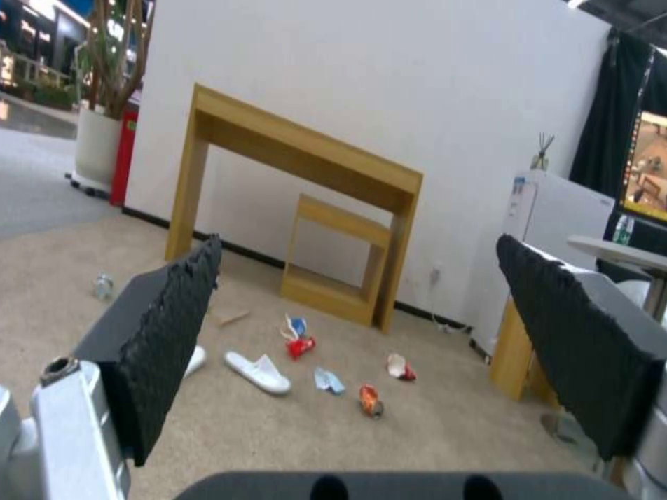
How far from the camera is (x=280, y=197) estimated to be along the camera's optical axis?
254.0cm

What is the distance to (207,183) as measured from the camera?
2472mm

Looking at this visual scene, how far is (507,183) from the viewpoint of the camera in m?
2.672

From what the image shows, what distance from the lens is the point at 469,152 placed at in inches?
103.10

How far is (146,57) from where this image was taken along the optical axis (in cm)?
257.1

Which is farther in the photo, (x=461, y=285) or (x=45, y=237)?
(x=461, y=285)

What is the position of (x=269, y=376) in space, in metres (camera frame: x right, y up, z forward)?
(-0.221, -0.326, 1.163)

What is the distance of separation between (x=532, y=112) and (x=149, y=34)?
9.754 feet

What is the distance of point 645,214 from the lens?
1.301m

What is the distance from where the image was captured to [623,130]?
104.57 inches

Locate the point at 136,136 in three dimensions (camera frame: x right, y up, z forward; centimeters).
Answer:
(-139.5, 60.5, 237.9)

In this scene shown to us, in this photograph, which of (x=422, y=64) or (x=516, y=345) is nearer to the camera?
(x=516, y=345)

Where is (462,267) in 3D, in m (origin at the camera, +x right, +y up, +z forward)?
(1.034, -0.103, 2.702)

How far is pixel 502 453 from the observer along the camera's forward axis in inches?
51.50

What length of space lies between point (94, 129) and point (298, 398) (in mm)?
2335

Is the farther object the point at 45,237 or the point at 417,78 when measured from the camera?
the point at 417,78

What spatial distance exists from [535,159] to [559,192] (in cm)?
22.7

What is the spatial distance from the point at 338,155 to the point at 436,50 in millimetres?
1177

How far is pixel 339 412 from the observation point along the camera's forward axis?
46.38 inches

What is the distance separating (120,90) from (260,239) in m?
1.440

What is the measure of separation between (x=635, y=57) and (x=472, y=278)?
1803 mm
